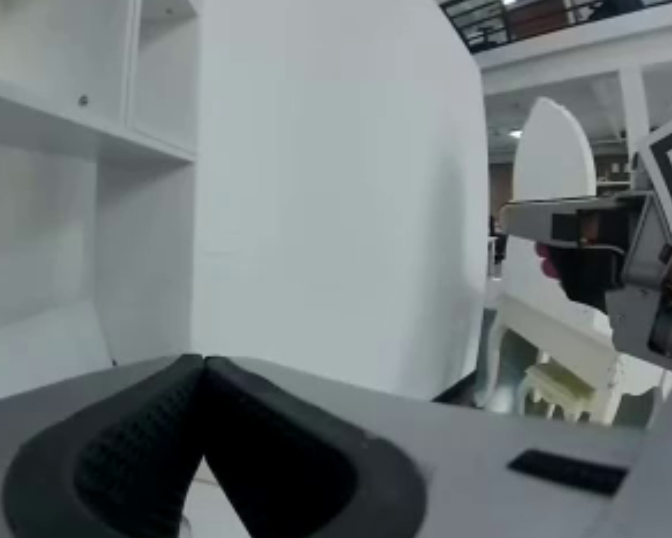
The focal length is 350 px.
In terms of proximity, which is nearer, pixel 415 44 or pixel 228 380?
pixel 228 380

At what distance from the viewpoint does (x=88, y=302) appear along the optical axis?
651 millimetres

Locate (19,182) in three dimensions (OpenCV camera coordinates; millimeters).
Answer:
(-658, -159, 514)

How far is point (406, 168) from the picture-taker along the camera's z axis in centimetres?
149.0

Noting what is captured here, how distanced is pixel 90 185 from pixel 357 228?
89.4cm

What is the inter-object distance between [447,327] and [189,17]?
1886mm

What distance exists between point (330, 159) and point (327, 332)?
0.58m

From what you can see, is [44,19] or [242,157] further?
[242,157]

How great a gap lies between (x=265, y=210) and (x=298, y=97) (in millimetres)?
367

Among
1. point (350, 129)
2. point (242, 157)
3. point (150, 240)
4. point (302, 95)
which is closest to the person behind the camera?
point (150, 240)

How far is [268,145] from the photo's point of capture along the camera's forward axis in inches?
36.25

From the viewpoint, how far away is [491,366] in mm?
2222

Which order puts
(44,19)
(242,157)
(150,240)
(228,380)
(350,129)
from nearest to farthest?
(228,380) → (44,19) → (150,240) → (242,157) → (350,129)

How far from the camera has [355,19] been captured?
1171 millimetres

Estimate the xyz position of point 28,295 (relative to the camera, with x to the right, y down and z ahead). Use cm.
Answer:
(-64.7, 9.6, 57.0)

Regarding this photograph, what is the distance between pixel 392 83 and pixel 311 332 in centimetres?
103.1

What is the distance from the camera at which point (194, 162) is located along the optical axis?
0.62m

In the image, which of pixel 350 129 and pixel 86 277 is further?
pixel 350 129

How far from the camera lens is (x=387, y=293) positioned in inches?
58.36

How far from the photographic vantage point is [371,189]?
51.69 inches

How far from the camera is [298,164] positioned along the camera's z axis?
3.333 feet

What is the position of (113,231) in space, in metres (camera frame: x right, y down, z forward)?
(-0.467, -0.067, 0.639)

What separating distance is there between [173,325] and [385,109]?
3.731 feet
